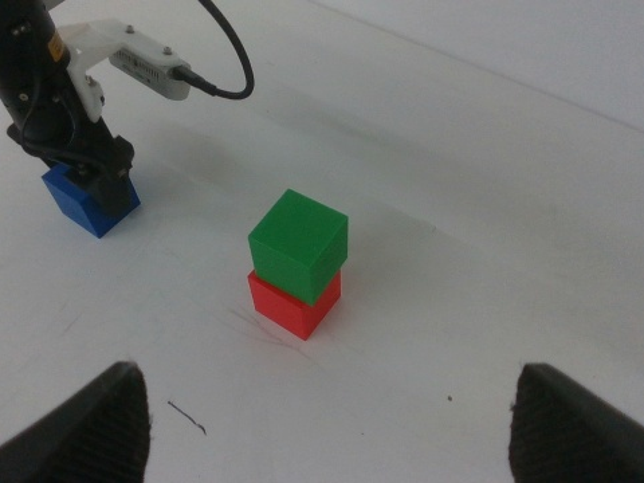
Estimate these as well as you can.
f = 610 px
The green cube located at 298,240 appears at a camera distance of 404 mm.
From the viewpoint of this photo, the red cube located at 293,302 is 444 mm away.
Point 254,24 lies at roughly 693 mm from the camera.
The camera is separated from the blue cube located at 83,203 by 504 mm.
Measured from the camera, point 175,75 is 465 mm away.
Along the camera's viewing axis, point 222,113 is 613 mm out.
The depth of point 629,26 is 546 mm.
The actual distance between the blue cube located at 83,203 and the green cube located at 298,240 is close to 212 mm.
